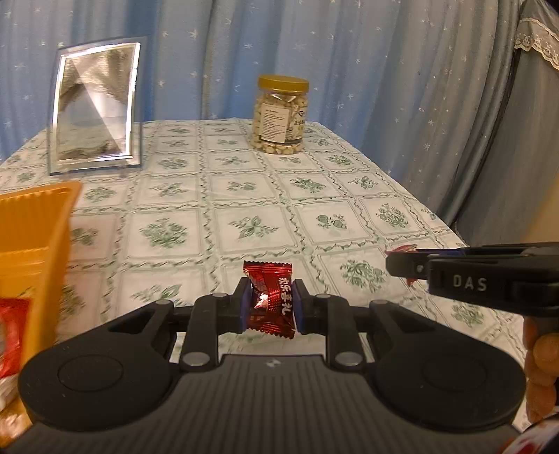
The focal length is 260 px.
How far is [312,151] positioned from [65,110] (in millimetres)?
461

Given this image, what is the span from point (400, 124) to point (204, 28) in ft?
2.196

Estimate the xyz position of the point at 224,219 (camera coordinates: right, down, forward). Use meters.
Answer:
(-0.055, -0.002, 0.298)

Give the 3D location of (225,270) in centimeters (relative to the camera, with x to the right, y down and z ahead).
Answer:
(-4.4, 4.6, 23.9)

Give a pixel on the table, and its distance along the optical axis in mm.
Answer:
[280, 216], 316 mm

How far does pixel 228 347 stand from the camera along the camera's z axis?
178mm

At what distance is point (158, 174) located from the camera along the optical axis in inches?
14.13

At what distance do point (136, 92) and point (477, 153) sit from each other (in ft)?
4.264

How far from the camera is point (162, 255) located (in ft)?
0.788

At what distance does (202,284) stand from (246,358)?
17.3 centimetres

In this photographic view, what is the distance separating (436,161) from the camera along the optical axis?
1.022 m

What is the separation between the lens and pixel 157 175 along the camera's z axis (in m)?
0.356

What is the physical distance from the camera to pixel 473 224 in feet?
3.168

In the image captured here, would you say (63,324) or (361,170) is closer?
(63,324)

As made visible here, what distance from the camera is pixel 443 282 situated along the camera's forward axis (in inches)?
4.36

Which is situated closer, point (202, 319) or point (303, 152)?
point (202, 319)

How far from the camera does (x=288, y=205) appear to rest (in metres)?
0.334

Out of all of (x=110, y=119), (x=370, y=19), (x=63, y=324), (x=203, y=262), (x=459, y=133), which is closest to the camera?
(x=63, y=324)
